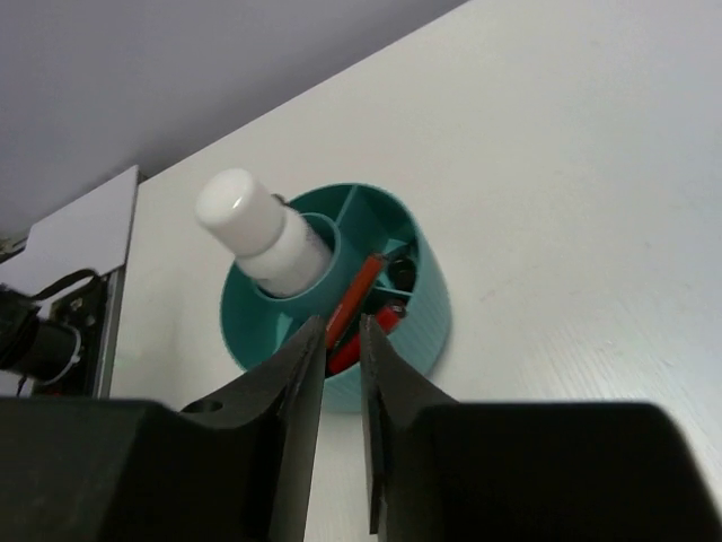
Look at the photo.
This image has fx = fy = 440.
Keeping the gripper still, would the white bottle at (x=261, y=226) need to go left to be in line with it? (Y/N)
N
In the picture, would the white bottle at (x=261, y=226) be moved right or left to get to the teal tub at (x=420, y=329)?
right
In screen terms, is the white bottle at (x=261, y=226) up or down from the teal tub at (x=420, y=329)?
up
